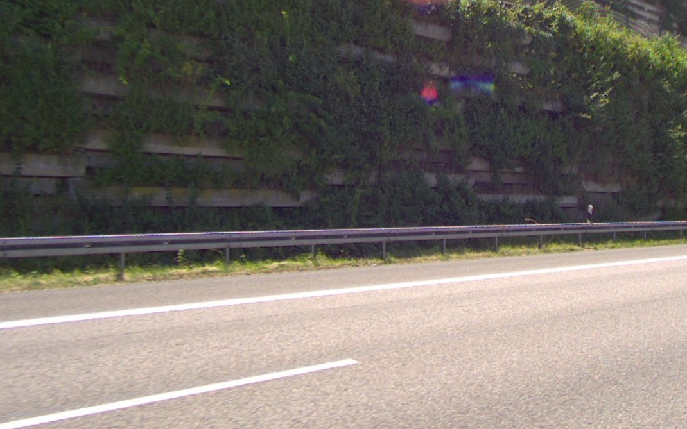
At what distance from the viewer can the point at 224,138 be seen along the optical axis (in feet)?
54.6

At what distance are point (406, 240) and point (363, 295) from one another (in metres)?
8.43

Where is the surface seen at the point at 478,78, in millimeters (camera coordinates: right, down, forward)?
(4808, -4661, 22121)

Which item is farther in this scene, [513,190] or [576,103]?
[576,103]

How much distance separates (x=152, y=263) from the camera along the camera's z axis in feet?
46.7

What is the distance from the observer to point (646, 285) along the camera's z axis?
1053 centimetres

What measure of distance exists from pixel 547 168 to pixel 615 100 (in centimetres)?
610

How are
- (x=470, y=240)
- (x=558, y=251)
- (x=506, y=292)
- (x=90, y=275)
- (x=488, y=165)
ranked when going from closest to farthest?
(x=506, y=292), (x=90, y=275), (x=558, y=251), (x=470, y=240), (x=488, y=165)

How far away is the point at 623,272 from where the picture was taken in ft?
41.2

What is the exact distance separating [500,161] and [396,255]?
712cm

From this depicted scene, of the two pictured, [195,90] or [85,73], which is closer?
[85,73]

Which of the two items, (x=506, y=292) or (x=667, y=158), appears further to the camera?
(x=667, y=158)

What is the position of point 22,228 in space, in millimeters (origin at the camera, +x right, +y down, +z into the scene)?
(-6383, 270, 13880)

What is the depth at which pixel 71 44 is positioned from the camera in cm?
1490

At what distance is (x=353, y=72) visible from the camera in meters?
19.8

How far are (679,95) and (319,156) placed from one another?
829 inches

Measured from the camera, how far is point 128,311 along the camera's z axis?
9.09 m

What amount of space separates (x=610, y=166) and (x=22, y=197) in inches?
892

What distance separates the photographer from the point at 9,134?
14173 mm

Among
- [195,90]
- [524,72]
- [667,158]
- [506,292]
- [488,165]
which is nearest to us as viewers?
[506,292]

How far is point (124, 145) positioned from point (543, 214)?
1448 centimetres

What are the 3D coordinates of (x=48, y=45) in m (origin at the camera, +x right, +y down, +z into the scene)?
(-6.10, -3.43, 14.26)

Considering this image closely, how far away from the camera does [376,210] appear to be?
18777 millimetres
